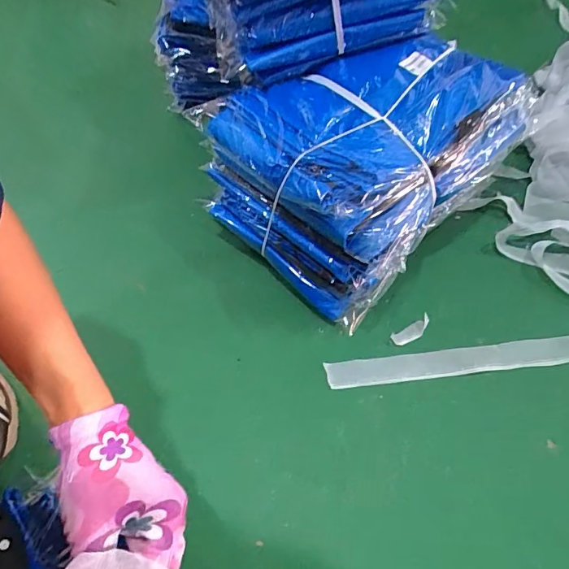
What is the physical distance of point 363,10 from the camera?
560 millimetres

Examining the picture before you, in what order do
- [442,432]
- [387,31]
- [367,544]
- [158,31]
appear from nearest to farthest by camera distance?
[367,544]
[442,432]
[387,31]
[158,31]

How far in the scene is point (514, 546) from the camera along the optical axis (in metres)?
0.46

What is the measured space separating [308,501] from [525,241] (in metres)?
0.48

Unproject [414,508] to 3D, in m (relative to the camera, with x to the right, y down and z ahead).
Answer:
(0.136, 0.234, 0.478)

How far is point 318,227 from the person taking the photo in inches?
20.80

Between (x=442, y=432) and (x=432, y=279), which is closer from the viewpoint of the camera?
(x=442, y=432)

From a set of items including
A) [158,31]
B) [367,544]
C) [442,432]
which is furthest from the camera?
[158,31]

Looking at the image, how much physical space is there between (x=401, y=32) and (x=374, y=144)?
20.6 centimetres

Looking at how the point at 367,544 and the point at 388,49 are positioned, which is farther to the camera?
the point at 388,49

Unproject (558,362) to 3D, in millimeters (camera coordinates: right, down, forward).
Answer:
(340, 98, 569)

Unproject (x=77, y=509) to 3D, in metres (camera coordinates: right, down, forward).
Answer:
(-0.123, 0.134, 0.272)

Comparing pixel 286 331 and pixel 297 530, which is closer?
pixel 297 530

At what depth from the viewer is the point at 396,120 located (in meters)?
0.54

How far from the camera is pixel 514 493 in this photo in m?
0.49

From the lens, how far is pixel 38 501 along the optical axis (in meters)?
0.35

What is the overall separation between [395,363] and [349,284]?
117mm

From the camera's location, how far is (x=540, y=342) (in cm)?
58.3

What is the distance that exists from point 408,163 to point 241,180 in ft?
0.70

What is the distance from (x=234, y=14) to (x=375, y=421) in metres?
0.51

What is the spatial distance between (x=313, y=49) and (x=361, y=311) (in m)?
0.34

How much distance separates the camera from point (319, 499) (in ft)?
1.61

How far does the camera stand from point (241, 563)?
1.492ft
